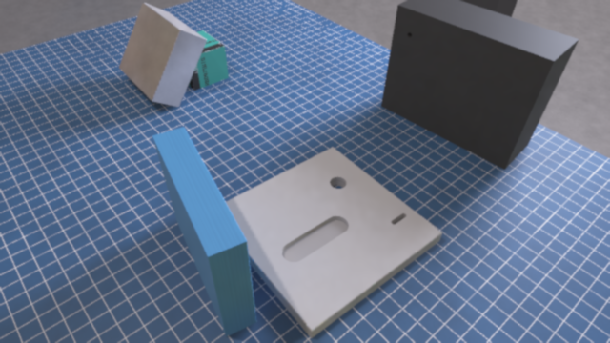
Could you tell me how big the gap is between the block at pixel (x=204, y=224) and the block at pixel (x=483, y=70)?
about 225 millimeters
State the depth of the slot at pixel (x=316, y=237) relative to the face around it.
about 5 millimeters
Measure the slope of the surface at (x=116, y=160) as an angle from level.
about 0 degrees
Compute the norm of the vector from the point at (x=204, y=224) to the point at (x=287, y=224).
about 108 millimeters
